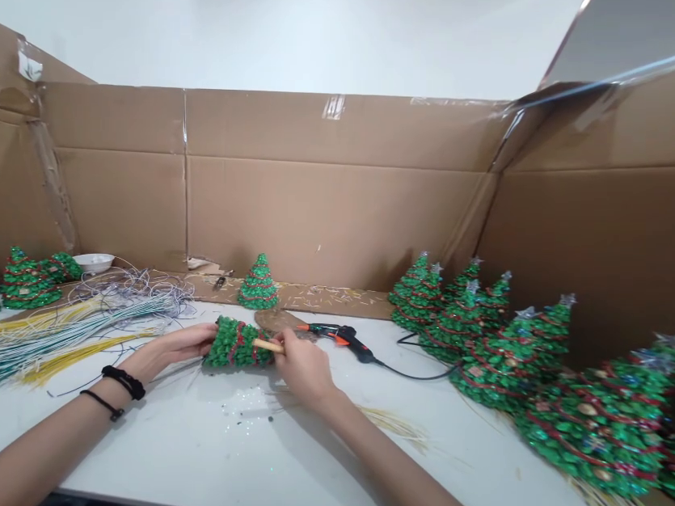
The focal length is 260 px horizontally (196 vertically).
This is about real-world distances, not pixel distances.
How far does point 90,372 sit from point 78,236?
578 mm

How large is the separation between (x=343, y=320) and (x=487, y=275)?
0.455 meters

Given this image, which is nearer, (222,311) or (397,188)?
(222,311)

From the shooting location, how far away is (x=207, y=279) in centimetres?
68.1

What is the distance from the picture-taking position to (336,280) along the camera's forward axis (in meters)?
0.823

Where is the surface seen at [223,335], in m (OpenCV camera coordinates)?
(-0.164, 0.164, 0.347)

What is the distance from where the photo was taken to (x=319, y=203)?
68.8 centimetres

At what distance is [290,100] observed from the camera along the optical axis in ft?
1.846

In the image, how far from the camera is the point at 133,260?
2.115ft

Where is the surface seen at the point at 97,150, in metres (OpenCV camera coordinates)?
(-0.572, -0.338, 0.482)

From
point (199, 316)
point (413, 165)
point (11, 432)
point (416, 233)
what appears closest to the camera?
point (11, 432)

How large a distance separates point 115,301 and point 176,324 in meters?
0.173

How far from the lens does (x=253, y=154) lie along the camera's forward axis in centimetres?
59.7

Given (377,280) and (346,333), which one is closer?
(346,333)

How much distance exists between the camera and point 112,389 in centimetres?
23.5

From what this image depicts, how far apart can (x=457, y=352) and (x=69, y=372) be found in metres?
0.660

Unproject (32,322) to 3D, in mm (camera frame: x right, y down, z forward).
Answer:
(-538, 171, 315)

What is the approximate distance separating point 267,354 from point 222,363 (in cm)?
7.4

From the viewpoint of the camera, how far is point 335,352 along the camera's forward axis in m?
0.507

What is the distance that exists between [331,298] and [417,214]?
36.5cm

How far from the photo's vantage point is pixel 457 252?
33.38 inches

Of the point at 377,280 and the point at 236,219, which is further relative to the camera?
the point at 377,280

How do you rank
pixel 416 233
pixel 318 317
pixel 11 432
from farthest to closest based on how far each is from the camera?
pixel 416 233
pixel 318 317
pixel 11 432
